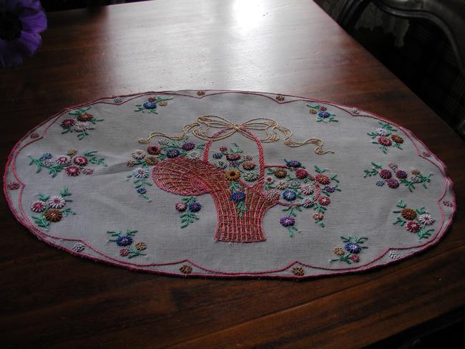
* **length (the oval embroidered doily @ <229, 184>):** 42.5 cm
